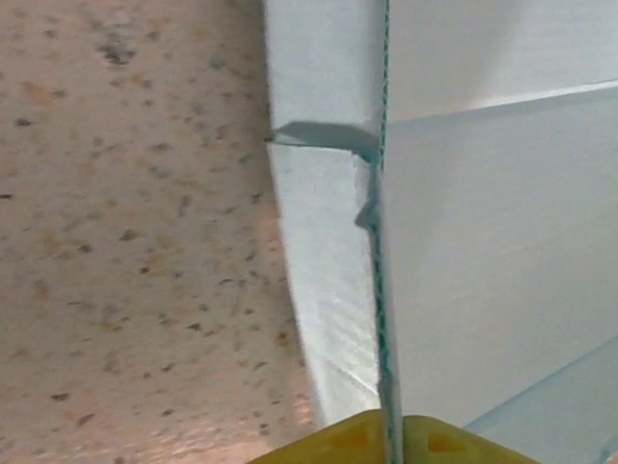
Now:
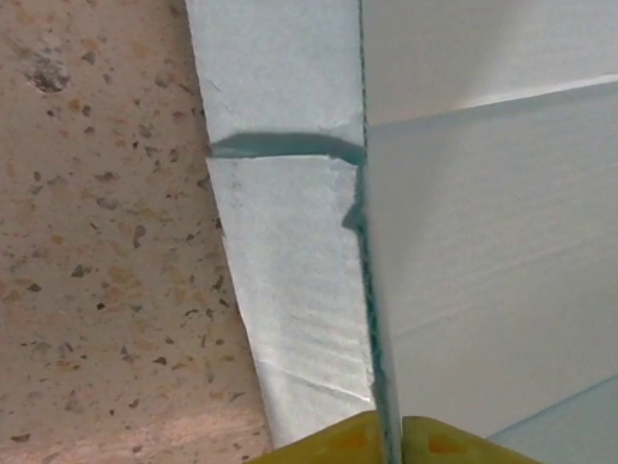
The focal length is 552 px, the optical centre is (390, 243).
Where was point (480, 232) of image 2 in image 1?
[475, 223]
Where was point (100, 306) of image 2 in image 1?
[144, 271]
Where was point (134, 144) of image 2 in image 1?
[187, 119]
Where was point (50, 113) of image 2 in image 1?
[114, 83]
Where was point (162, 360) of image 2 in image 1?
[196, 327]
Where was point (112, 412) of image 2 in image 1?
[147, 375]
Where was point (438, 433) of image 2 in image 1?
on the gripper
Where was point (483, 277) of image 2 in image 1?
[476, 264]
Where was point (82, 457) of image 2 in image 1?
[116, 420]
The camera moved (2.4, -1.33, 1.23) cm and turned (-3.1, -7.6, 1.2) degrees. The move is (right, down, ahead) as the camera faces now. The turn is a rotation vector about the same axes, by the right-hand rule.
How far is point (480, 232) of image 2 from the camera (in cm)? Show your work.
In image 1: (475, 223)
Lens distortion: small
Without the rotation = (475, 223) rotated by (3.1, 7.6, -1.2) degrees = (552, 189)
Parallax in x = 552 - 480 = 72 px
Pixels from centre = 552 - 390 = 162 px
Depth = (focal length · move right - pixels from centre · move ahead) / parallax = (552 · 2.4 - 162 · 1.23) / 72 = (1324.8 - 199.26) / 72 = 1125.54 / 72 = 15.6 cm
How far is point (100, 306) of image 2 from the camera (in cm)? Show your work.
In image 1: (144, 271)
Lens distortion: small
Without the rotation = (144, 271) rotated by (3.1, 7.6, -1.2) degrees = (228, 245)
Parallax in x = 228 - 100 = 128 px
Pixels from centre = 228 - 390 = -162 px
Depth = (focal length · move right - pixels from centre · move ahead) / parallax = (552 · 2.4 - (-162) · 1.23) / 128 = (1324.8 - (-199.26)) / 128 = 1524.06 / 128 = 11.9 cm
